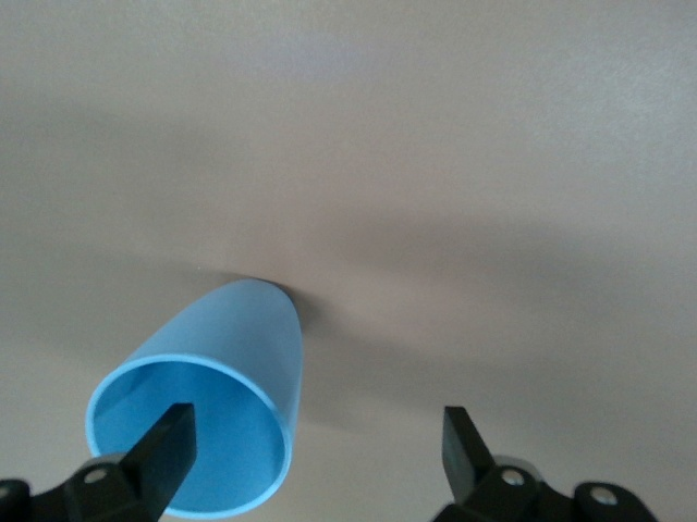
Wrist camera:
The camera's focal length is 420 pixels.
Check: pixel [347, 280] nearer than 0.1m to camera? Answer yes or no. No.
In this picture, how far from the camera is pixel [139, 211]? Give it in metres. In camera coordinates, pixel [139, 211] has a depth of 0.234m.
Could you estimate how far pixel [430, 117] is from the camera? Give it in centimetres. Pixel [430, 117] has a depth from the camera of 21.2cm.
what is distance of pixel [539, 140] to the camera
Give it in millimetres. The estimated depth of pixel [539, 140] from the camera is 214mm.
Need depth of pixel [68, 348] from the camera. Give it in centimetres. Pixel [68, 348] appears at a camera distance of 26.5cm.
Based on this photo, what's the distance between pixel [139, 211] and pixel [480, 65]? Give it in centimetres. As the crow flies, pixel [139, 211] to pixel [480, 65] is 19.5cm.
